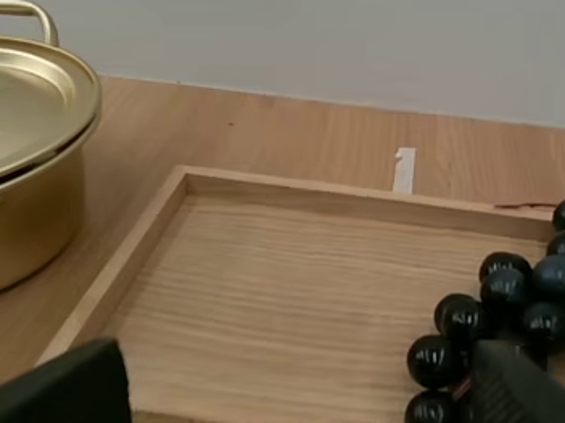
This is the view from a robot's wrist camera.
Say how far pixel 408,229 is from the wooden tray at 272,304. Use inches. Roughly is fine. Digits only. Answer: 4
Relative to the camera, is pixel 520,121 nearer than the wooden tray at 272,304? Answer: nope
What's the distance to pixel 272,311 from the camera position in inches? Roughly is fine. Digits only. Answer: 12
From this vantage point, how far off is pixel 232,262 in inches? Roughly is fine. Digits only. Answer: 13
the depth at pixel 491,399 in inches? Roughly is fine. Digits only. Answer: 4
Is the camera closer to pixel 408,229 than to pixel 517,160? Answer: yep
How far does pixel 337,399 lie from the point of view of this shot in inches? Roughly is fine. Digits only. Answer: 10
